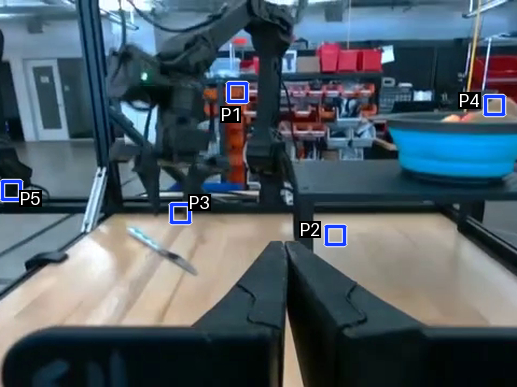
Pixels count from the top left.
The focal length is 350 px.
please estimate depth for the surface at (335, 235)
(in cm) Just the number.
65.2
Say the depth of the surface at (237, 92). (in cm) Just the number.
255.9
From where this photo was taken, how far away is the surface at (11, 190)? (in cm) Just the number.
77.1
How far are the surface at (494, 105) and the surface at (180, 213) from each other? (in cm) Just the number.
60.2
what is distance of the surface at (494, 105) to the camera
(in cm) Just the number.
48.8
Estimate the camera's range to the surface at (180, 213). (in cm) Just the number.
77.5
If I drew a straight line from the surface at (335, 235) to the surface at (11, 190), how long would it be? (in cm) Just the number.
72.2
